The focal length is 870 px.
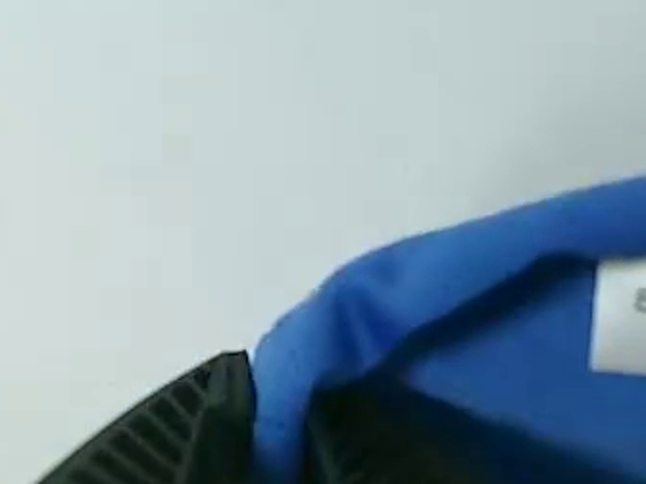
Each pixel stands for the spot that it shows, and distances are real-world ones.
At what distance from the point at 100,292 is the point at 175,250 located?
4.9 cm

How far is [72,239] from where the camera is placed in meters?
0.46

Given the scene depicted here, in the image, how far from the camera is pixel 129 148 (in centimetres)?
44.7

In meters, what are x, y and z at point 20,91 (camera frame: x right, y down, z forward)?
(-0.151, -0.075, 0.431)

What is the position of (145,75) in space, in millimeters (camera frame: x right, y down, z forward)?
(-89, -83, 431)

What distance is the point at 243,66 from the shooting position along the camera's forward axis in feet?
1.41

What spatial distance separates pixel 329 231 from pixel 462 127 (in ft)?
0.30

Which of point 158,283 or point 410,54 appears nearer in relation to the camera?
point 410,54

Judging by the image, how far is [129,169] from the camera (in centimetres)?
45.2

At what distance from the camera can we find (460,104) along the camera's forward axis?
0.45 meters

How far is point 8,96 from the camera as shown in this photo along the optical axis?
1.417 ft

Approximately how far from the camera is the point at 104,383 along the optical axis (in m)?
0.51

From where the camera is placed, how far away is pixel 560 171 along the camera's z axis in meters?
0.47

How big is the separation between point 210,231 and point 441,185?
12.8cm

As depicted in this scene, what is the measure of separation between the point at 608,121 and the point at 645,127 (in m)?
0.02

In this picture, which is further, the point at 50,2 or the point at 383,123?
the point at 383,123
